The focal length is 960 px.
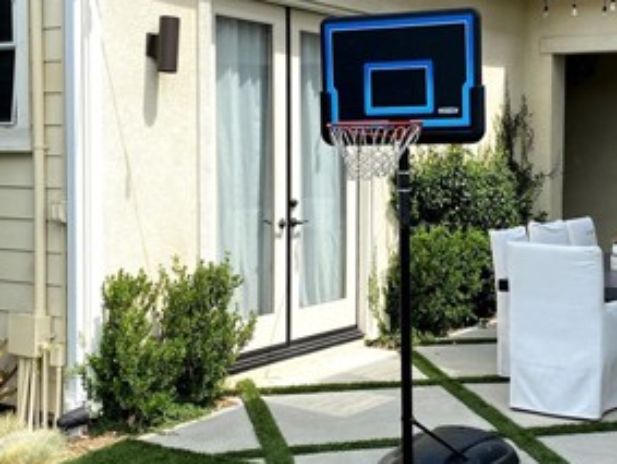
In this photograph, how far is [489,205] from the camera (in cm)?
855

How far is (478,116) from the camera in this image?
421cm

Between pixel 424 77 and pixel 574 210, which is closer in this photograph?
pixel 424 77

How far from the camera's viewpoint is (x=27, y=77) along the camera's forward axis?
5618mm

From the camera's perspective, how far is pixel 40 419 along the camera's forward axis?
5601 millimetres

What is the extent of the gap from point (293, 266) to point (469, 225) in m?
2.05

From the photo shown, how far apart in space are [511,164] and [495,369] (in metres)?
3.06

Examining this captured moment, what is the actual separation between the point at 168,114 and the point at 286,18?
4.84 ft

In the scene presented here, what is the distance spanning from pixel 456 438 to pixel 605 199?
7.37 meters

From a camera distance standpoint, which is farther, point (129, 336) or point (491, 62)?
point (491, 62)

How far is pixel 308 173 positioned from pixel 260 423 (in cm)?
229

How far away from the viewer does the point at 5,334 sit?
5807mm

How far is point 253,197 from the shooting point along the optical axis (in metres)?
6.79

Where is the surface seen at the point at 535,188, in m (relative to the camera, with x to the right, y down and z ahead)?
(2.30, -0.44, 9.56)

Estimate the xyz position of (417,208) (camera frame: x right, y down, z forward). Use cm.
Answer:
(95, -21, 828)

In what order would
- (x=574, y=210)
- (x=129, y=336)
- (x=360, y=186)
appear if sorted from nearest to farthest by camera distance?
(x=129, y=336)
(x=360, y=186)
(x=574, y=210)

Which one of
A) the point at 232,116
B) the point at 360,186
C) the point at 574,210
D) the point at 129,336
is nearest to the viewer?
the point at 129,336

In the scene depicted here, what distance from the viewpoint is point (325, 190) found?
24.7 ft

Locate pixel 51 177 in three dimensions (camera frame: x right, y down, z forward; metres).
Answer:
(-1.42, -0.31, 5.57)

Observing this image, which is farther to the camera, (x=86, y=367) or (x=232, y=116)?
(x=232, y=116)

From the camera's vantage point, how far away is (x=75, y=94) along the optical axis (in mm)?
5388

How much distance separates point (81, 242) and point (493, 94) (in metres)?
4.92

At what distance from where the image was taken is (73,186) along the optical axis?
5441 mm
